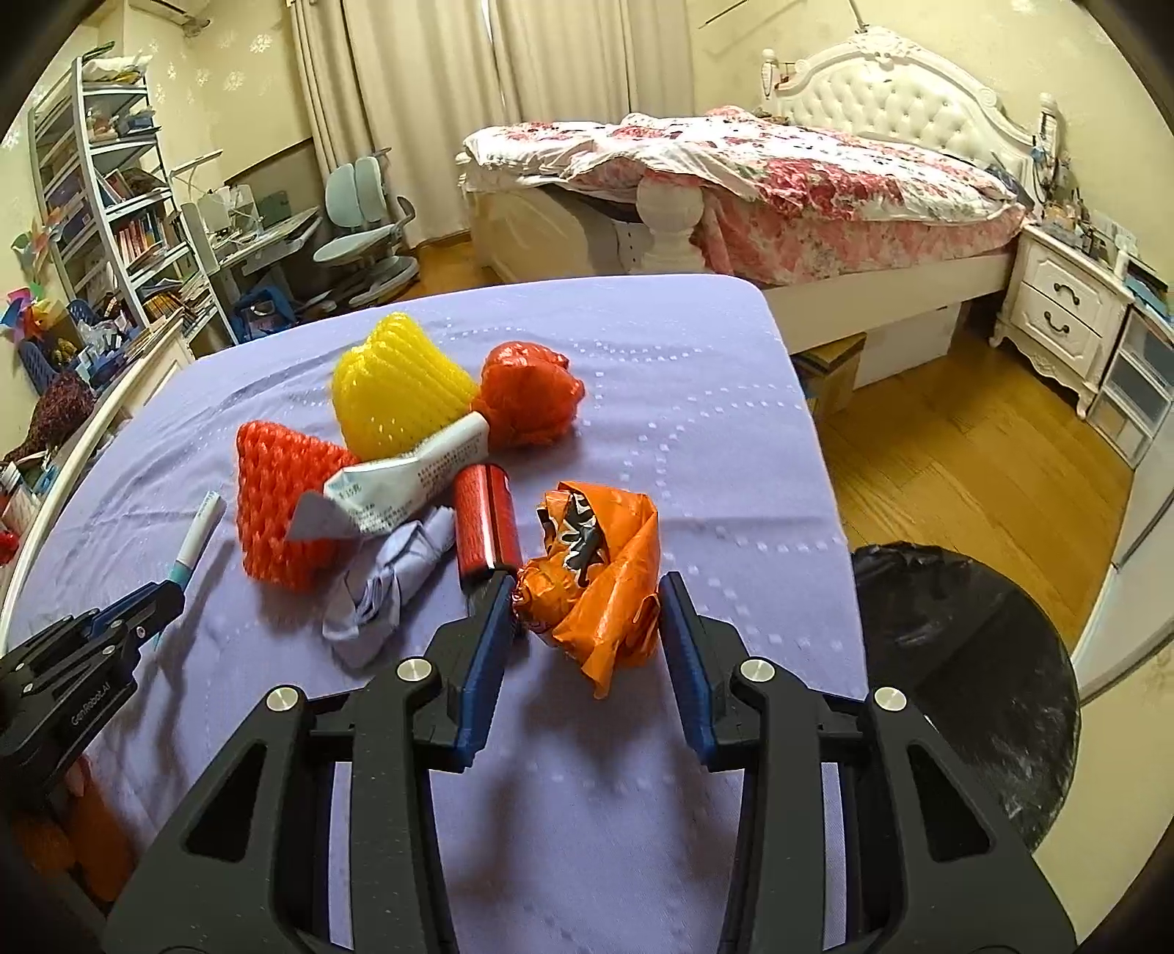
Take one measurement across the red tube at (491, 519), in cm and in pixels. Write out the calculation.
Physical span ≈ 2.2 cm
Edge pixels: (456, 526), (513, 516)
Apparent span = sqrt((513 - 456)^2 + (526 - 516)^2) = 58 px
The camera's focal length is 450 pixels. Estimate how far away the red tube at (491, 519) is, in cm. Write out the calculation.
Distance = focal length * physical span / apparent span = 450 * 2.2 / 58 = 17.1 cm
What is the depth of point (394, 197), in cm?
214.3
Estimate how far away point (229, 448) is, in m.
0.265
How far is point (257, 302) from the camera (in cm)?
149.4
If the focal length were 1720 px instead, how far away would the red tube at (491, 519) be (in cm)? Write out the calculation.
Distance = focal length * physical span / apparent span = 1720 * 2.2 / 58 = 65.2 cm
